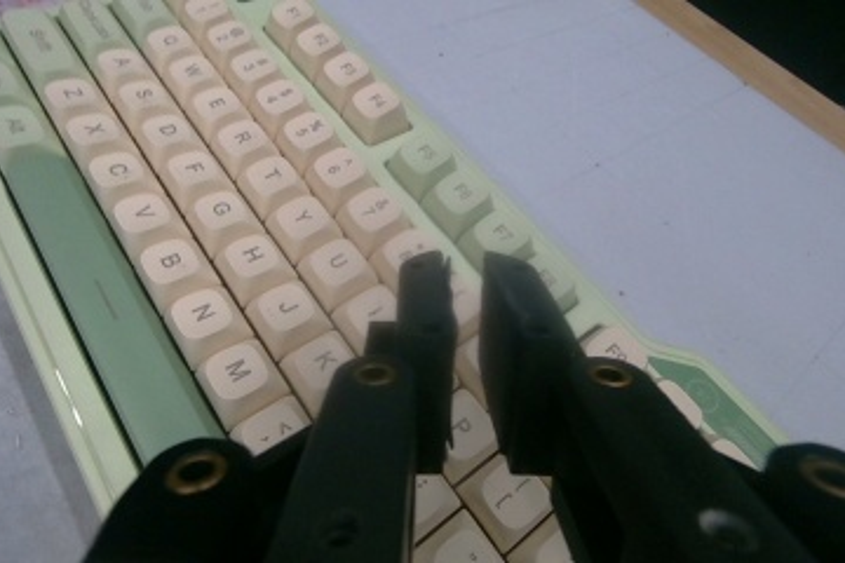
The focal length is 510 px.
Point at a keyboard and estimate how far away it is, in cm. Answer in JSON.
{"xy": [210, 177], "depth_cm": 15.4}
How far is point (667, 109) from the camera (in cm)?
28.0
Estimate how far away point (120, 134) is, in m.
0.16
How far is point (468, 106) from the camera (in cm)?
24.7
